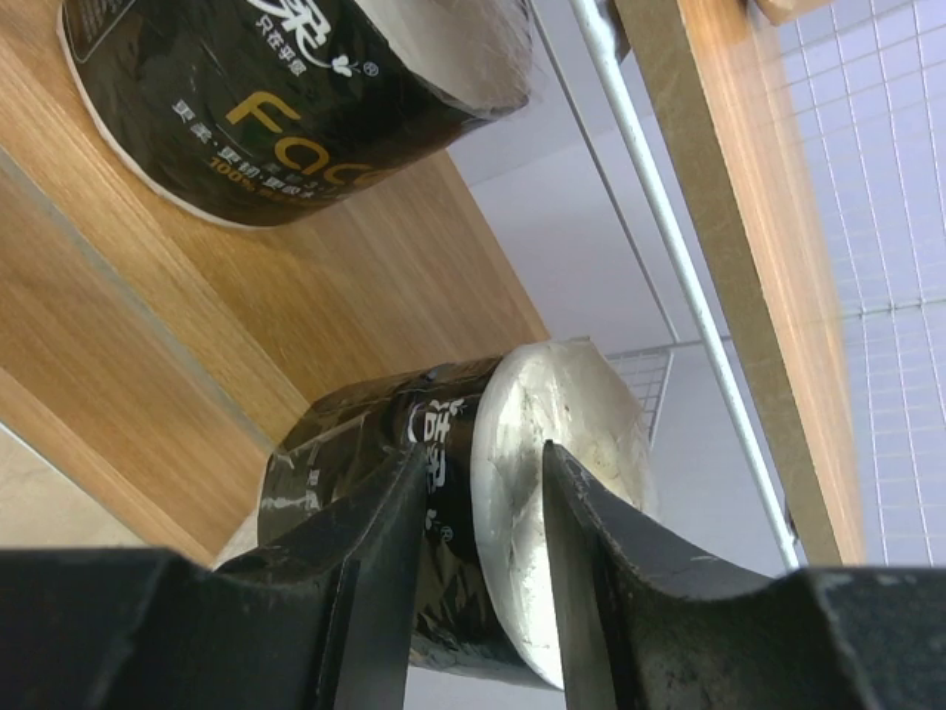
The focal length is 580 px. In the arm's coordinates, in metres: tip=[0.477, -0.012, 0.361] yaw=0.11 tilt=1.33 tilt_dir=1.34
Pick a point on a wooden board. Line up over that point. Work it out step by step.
Wooden board: pixel (178, 339)
Where the gripper would land: (340, 450)
Gap right in the image ≈ -0.035 m
Gap up in the image ≈ 0.035 m
Image right, in the arm's axes = (cos(yaw), sin(yaw)) = (cos(0.11), sin(0.11)) = (0.994, 0.110)
Image up, in the arm's axes = (-sin(yaw), cos(yaw)) = (-0.110, 0.994)
Move = gap right × image right + gap up × image up = -0.035 × (0.994, 0.110) + 0.035 × (-0.110, 0.994) = (-0.039, 0.031) m
Target = tip + move = (0.477, -0.012) + (-0.039, 0.031) = (0.438, 0.019) m
Length of the move = √((-0.039)² + 0.031²) = 0.050 m
Lined up already (within 0.02 m)? 0.050 ≥ 0.02, so no
